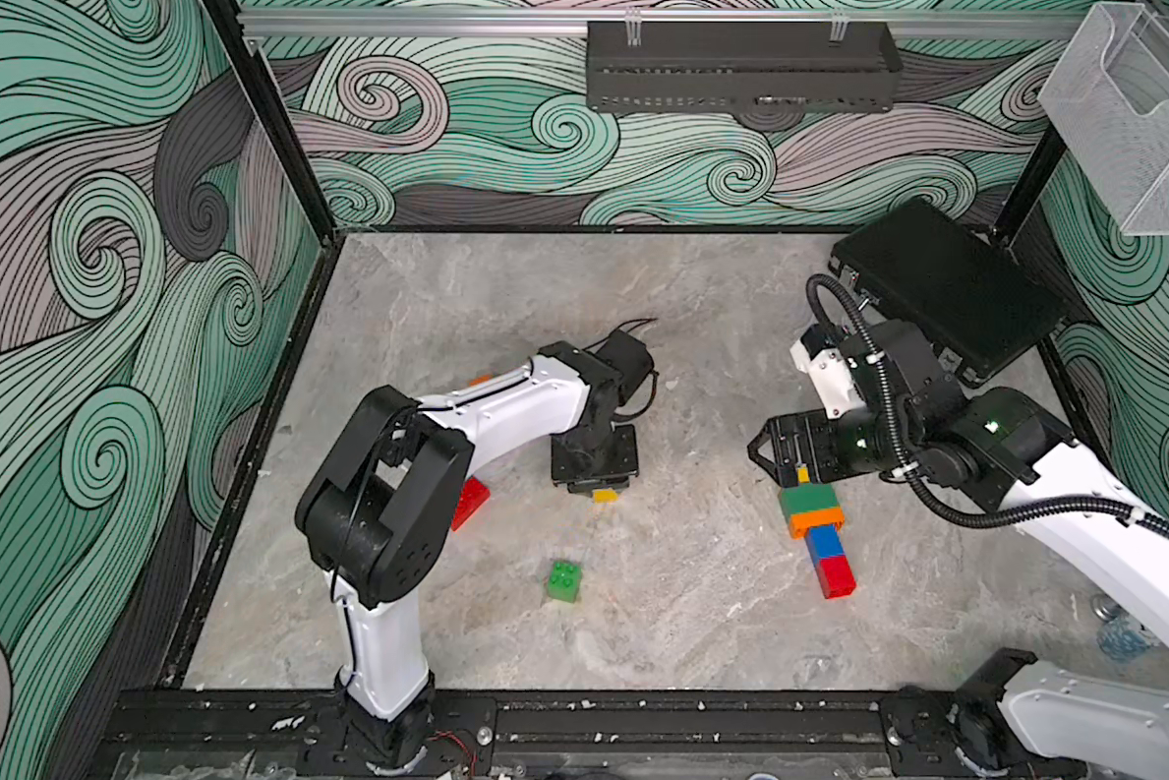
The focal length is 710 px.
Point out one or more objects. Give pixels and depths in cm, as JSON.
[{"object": "green square lego brick", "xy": [564, 576], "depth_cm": 82.4}, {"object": "red square lego brick", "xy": [837, 581], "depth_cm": 83.3}, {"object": "blue square lego brick", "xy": [823, 540], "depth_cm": 87.3}, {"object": "orange long lego brick", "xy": [798, 524], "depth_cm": 88.2}, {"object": "black base rail", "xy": [787, 731], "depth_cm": 76.1}]
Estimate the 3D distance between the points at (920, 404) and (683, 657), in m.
0.438
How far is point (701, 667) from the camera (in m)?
0.797
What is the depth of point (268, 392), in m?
1.087
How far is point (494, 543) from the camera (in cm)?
89.4
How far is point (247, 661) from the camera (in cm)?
80.0
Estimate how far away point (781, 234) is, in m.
1.257
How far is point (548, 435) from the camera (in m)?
0.640
